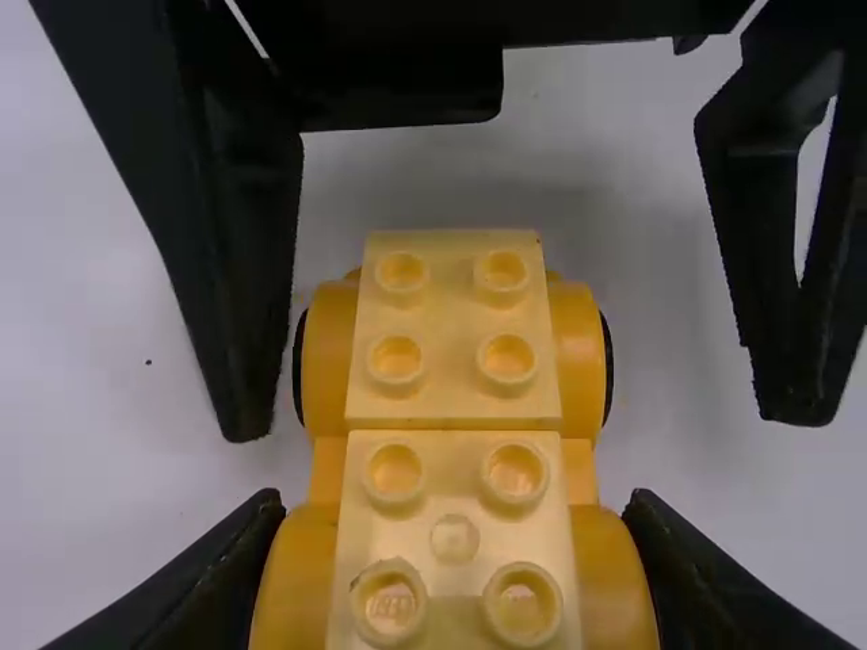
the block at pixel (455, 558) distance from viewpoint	66 mm.
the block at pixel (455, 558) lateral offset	1 mm to the right.
